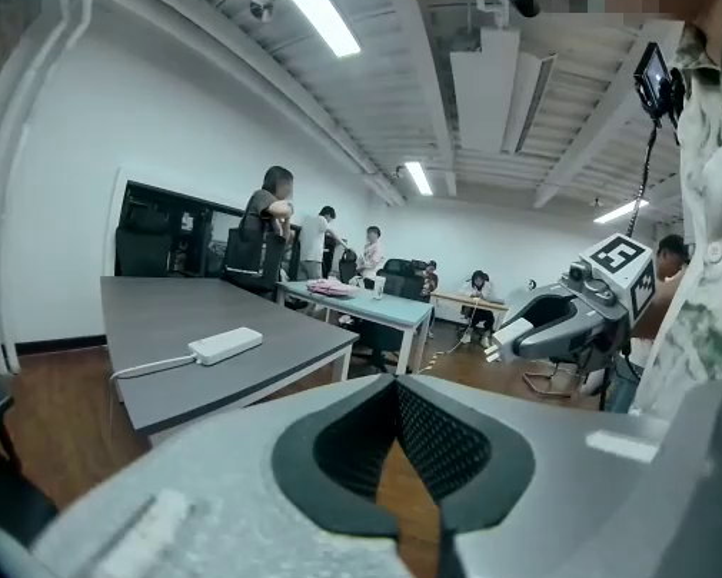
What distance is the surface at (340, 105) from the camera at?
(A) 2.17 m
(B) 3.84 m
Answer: A
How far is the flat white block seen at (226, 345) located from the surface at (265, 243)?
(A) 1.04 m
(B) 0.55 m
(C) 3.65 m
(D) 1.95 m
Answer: A
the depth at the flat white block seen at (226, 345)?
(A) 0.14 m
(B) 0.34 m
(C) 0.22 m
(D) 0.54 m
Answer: D
